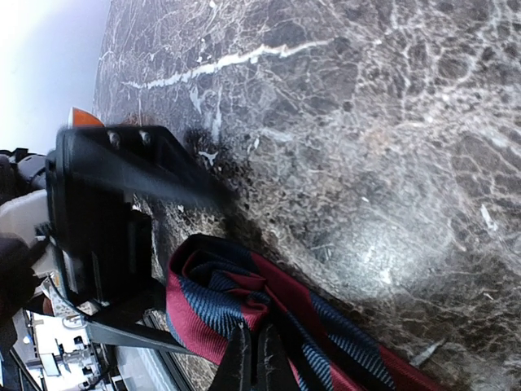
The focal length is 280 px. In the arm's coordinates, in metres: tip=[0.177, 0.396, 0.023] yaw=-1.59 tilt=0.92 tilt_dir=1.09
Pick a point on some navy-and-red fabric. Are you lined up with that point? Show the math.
Navy-and-red fabric: at (223, 287)
Spot straight below the gripper: (284, 322)
Offset right in the image ~ -0.012 m
Offset up in the image ~ 0.018 m
Image right, in the arm's axes = (cos(yaw), sin(yaw)) = (cos(-1.59), sin(-1.59)) = (-0.019, -1.000)
Image up, in the arm's axes = (-sin(yaw), cos(yaw)) = (1.000, -0.019)
Move = offset right * image right + offset up * image up = -0.012 * (-0.019, -1.000) + 0.018 * (1.000, -0.019) = (0.018, 0.012) m
Goal = tip + move = (0.177, 0.396) + (0.018, 0.012) = (0.195, 0.408) m
Distance to move = sqrt(0.018**2 + 0.012**2) = 0.022 m
Lined up (within 0.02 m)? 0.022 >= 0.02, so no
